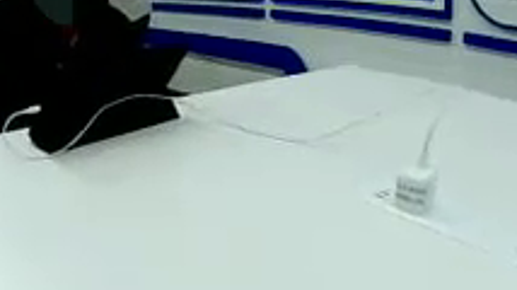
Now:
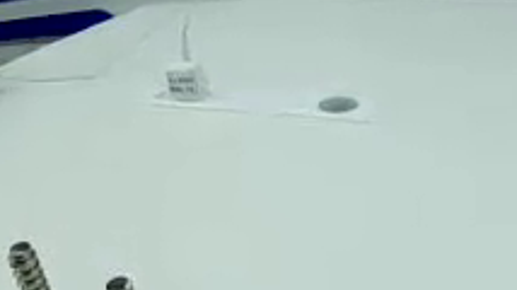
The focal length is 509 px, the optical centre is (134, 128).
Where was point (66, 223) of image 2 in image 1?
out of view
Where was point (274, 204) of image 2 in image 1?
out of view
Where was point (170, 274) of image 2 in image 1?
out of view
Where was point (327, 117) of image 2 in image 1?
out of view
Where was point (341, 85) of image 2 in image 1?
out of view
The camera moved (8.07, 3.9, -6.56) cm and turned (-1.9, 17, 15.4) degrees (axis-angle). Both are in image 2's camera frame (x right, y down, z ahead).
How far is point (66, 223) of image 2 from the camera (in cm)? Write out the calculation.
In image 1: out of view, so can't triangulate
Estimated depth ≈ 37.7 cm
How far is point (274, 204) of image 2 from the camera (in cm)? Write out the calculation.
In image 1: out of view, so can't triangulate
Estimated depth ≈ 34.2 cm
